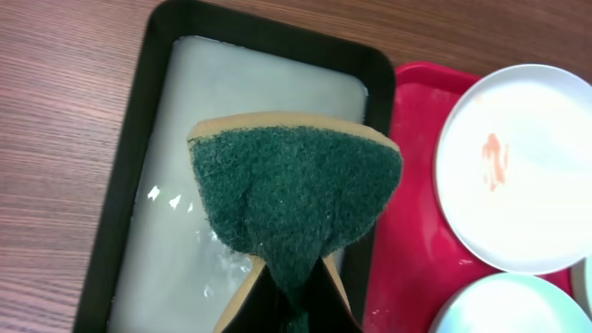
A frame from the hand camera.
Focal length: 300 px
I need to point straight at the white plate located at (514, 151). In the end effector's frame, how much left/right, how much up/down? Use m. Right 0.214 m and down 0.042 m.
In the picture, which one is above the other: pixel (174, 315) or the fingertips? The fingertips.
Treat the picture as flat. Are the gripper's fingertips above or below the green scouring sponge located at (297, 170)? Below.
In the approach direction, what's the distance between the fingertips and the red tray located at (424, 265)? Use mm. ~134 mm.
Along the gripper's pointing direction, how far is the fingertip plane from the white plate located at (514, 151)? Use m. ~0.198 m.
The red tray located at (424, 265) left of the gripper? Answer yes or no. No.
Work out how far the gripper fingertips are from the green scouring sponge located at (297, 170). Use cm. ~3.9 cm.
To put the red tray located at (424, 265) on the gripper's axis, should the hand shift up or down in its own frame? Down.
